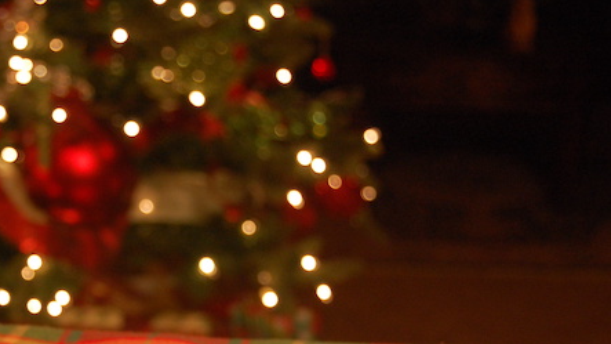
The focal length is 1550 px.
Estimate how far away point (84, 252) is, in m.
1.284
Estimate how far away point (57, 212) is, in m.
1.228
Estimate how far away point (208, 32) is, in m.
1.206
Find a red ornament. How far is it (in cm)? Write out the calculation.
Position in the image: (80, 170)
Edge pixels: (53, 126), (111, 220)
Apparent span = sqrt((111 - 53)^2 + (220 - 126)^2) = 110 px
Actual span ≈ 8.5 cm
Distance = focal length * actual span / apparent span = 1550 * 8.5 / 110 = 119.8 cm
